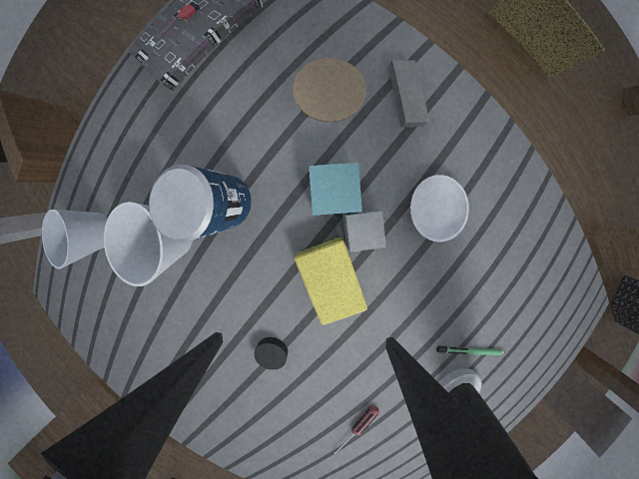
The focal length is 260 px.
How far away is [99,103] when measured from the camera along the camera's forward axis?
0.283 meters

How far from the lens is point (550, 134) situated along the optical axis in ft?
3.530

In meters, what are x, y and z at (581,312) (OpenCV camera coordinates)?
(0.556, 0.156, 0.331)

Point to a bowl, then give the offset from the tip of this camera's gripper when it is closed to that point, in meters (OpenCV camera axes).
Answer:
(439, 208), offset (0.162, -0.098, 0.164)

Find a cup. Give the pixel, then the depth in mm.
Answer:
(138, 245), 277 mm

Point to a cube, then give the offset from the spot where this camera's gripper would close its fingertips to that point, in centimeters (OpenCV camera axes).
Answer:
(364, 230), offset (5.8, -6.9, 13.3)

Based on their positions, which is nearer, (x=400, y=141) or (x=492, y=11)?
(x=400, y=141)

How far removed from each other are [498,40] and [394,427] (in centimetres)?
196.0

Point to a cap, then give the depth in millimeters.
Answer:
(271,353), 320 millimeters

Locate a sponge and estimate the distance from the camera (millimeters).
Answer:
(330, 280), 285 millimeters

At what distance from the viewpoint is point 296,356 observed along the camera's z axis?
34.0 centimetres

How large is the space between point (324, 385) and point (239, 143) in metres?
0.360

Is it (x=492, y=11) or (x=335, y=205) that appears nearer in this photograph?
(x=335, y=205)

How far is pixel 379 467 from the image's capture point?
0.386 meters

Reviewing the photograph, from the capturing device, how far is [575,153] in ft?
3.554

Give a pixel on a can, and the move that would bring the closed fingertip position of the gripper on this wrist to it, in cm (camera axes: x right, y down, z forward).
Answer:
[197,203], offset (-8.7, -8.7, 4.9)

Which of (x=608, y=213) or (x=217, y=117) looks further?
(x=608, y=213)

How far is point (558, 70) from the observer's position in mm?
889

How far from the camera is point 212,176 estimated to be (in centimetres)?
20.6

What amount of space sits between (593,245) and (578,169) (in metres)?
0.619

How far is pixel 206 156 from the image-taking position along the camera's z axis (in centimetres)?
30.0

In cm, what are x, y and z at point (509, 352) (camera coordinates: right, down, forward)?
(33.6, 20.0, 34.1)

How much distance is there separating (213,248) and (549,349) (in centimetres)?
64.0
